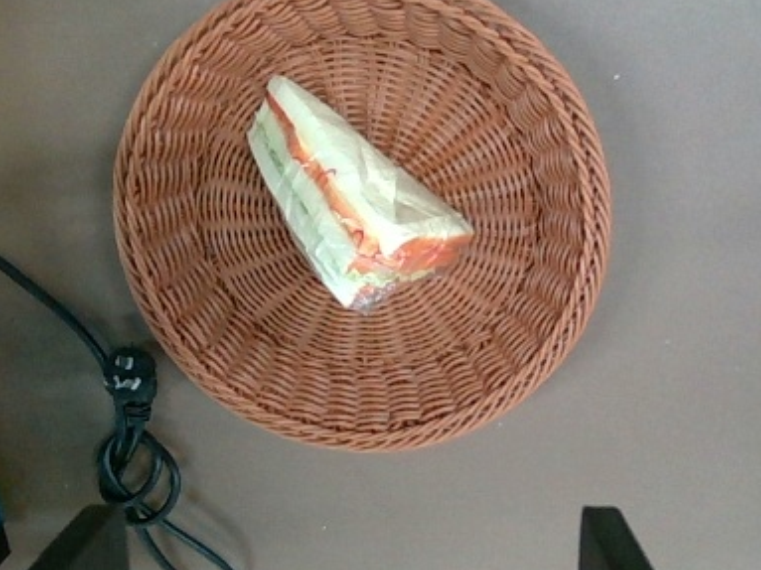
The untouched sandwich at [350, 195] is located 24.8 cm from the end effector's fingertips.
